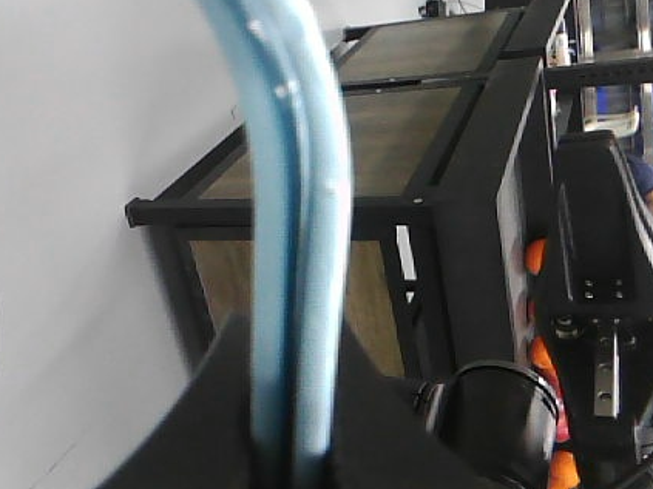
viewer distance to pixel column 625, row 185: 33.0 centimeters
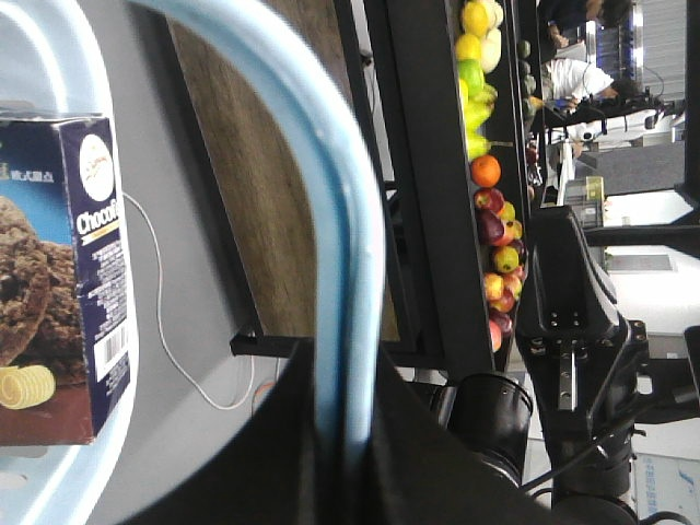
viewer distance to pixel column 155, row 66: 134.1 centimeters
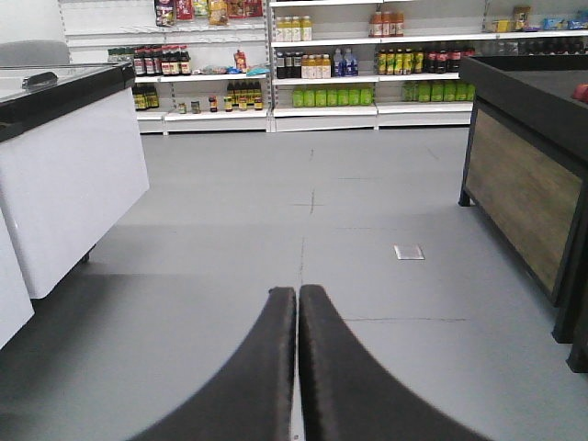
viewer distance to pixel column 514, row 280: 178.7 centimeters
